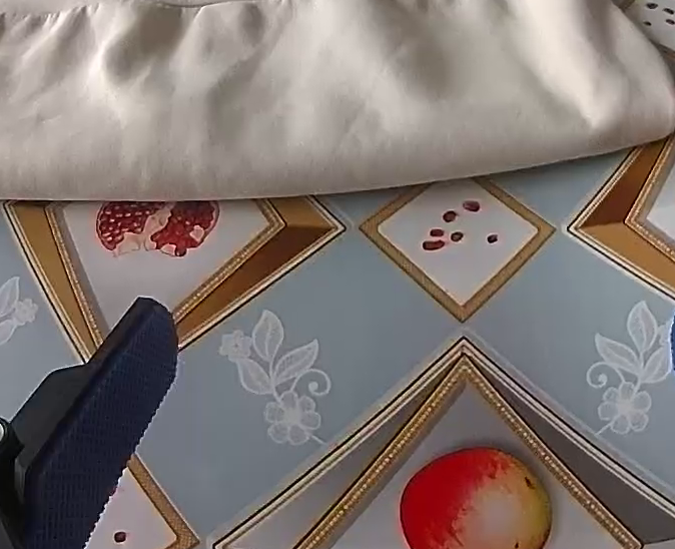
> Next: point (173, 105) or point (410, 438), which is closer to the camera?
Point (410, 438).
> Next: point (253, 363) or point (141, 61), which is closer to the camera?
Point (253, 363).
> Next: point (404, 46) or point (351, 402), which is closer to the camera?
Point (351, 402).
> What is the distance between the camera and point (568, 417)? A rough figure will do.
23 cm.
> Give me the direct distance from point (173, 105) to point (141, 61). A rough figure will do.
5 cm.
